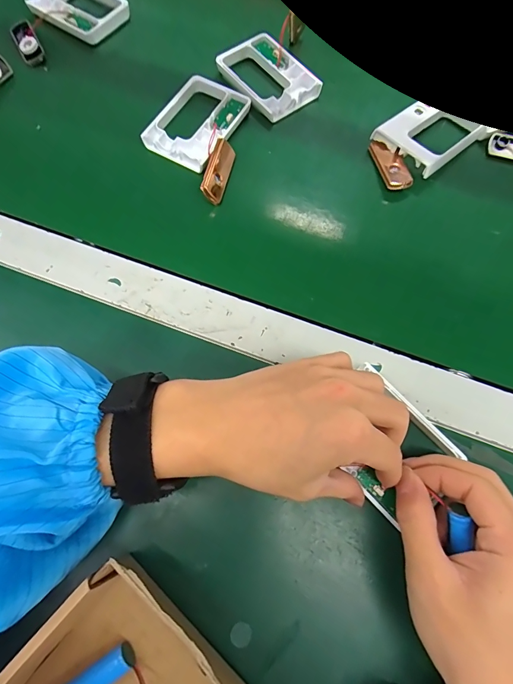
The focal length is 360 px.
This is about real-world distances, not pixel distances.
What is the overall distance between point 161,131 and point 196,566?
0.363m

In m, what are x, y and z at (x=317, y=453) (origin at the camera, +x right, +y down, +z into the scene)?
(0.030, 0.055, 0.179)

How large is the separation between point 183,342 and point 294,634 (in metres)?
0.202

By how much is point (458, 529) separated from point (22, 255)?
1.210ft

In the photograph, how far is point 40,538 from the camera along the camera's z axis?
7.09 inches

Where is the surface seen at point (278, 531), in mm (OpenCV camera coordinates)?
(15, 127, 245)

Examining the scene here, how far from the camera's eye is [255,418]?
0.184 meters

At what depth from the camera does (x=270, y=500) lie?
9.91 inches

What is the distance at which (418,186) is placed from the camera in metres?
0.336

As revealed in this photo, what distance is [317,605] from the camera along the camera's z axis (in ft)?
0.742

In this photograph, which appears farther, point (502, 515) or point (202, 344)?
point (202, 344)

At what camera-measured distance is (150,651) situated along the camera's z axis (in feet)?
0.701

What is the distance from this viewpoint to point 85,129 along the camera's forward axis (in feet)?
1.526

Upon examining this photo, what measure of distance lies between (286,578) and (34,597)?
0.141m

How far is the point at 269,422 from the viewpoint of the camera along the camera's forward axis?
0.182 m

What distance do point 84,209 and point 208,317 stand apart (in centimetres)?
38.1

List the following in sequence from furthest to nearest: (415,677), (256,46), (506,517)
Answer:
(256,46)
(415,677)
(506,517)

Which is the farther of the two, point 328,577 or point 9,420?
point 328,577

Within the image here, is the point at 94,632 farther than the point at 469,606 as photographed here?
Yes

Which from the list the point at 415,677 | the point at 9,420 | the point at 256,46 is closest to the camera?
the point at 9,420

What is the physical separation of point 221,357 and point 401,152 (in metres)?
0.255

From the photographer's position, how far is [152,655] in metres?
0.213

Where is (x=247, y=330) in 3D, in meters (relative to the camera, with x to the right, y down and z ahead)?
(-0.007, -0.009, 0.284)
